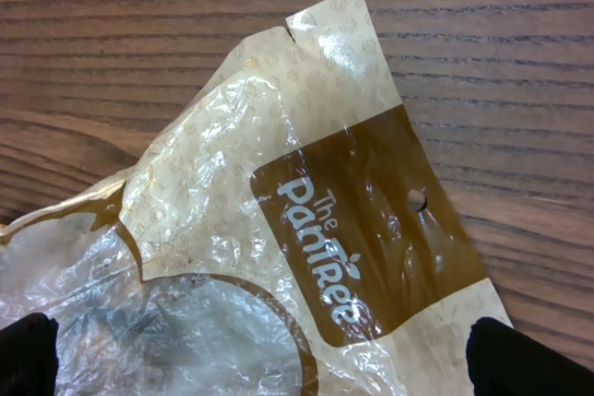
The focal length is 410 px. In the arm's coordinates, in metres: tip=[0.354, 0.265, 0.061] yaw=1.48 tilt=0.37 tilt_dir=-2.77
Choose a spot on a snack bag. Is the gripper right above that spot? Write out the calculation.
Snack bag: at (257, 278)
Spot straight below the gripper: (298, 268)
Gap right in the image ≈ -0.015 m
Gap up in the image ≈ -0.003 m
Image right, in the arm's axes = (cos(yaw), sin(yaw)) = (cos(1.48), sin(1.48)) = (0.091, 0.996)
Image up, in the arm's axes = (-sin(yaw), cos(yaw)) = (-0.996, 0.091)
Move = gap right × image right + gap up × image up = -0.015 × (0.091, 0.996) + (-0.003) × (-0.996, 0.091) = (0.002, -0.015) m
New position = tip + move = (0.354, 0.265) + (0.002, -0.015) = (0.356, 0.250) m
Distance to move = √(0.002² + (-0.015)²) = 0.015 m
Lined up (within 0.02 m)? 0.015 < 0.02, so yes
